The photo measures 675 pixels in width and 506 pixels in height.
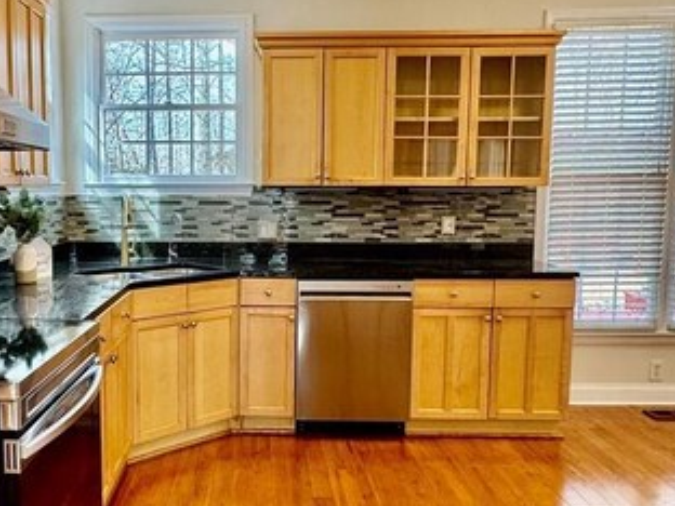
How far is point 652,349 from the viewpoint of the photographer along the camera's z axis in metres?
4.56

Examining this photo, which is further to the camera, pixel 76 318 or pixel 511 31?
pixel 511 31

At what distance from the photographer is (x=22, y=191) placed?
3187 millimetres

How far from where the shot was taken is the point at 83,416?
189 cm

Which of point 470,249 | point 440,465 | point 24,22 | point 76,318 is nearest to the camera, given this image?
point 76,318

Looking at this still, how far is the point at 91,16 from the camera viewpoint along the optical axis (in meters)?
3.93

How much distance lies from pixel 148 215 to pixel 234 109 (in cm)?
86

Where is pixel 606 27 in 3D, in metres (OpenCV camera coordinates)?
(1.57, -1.36, 4.36)

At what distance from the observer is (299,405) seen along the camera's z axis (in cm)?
367

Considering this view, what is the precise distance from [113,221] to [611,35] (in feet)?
10.6

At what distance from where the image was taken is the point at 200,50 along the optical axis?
4.09 meters

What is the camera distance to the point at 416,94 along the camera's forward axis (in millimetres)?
3993

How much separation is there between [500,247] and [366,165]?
3.41 ft

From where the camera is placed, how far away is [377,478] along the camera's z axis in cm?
320

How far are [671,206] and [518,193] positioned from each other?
0.94m

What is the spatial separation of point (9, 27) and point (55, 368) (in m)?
1.61

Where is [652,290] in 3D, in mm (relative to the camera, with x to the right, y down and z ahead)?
(1898, 240, 4524)

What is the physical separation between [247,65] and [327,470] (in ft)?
7.92

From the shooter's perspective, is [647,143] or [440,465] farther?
[647,143]

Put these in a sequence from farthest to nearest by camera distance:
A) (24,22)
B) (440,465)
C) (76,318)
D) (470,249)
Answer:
(470,249), (440,465), (24,22), (76,318)

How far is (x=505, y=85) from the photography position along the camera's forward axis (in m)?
4.06

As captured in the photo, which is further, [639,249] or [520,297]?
[639,249]

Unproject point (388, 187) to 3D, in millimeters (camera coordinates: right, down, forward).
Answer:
(271, -392, 4091)
